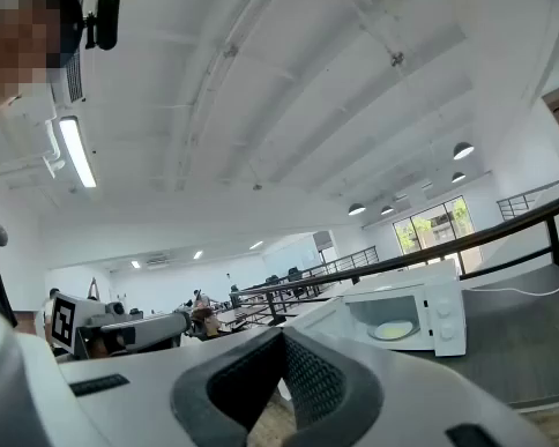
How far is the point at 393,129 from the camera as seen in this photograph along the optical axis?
137.01 inches

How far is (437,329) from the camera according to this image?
0.335 m

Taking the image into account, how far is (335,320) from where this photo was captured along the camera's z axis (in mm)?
591

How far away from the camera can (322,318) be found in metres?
0.566

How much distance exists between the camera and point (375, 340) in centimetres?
52.1

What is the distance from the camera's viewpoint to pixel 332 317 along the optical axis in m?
0.587

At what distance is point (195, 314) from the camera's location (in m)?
1.322

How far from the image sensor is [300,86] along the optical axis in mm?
2233
